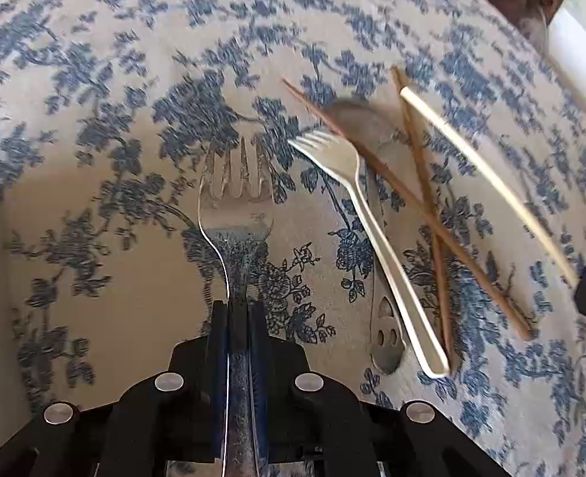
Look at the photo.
### What's the distance between the spot at pixel x=155, y=282 and the spot at pixel x=166, y=205?
Options: 1.2 centimetres | 7.1 centimetres | 3.9 centimetres | 2.1 centimetres
3.9 centimetres

### Between the spot at pixel x=293, y=225 and the spot at pixel x=438, y=246, what's the distance?
Options: 18.8 centimetres | 12.3 centimetres | 8.1 centimetres
8.1 centimetres

### How far is the spot at pixel x=166, y=205 from me, looking through this camera?
Options: 16.7 centimetres | 27.1 centimetres
16.7 centimetres

### Depth to the spot at pixel x=255, y=351, please.
Options: 9.4 centimetres | 6.4 centimetres
9.4 centimetres

### Which is nearest the camera out of the spot at pixel x=438, y=246 and the spot at pixel x=73, y=439?
Options: the spot at pixel x=438, y=246 | the spot at pixel x=73, y=439
the spot at pixel x=73, y=439

### I need to know: is the spot at pixel x=293, y=225 nearer the camera than the spot at pixel x=155, y=282 is?
Options: Yes | No
No

### Guess how far the spot at pixel x=251, y=257 is from the lens.
Options: 26.9 centimetres | 13.9 centimetres
13.9 centimetres

